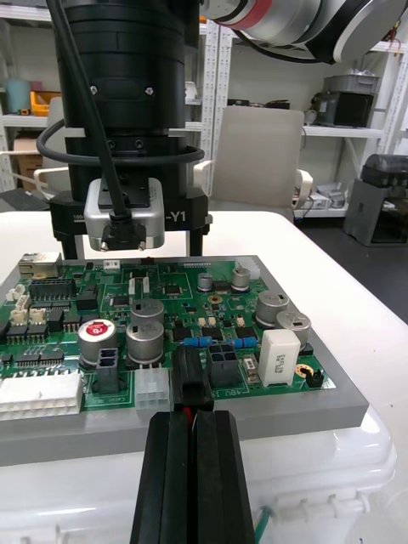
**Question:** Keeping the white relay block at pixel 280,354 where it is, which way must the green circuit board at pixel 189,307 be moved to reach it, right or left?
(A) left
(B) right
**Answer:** B

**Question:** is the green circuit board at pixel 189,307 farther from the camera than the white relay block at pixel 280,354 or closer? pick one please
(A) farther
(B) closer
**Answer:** A

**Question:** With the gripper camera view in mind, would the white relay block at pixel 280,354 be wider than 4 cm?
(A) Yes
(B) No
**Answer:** B

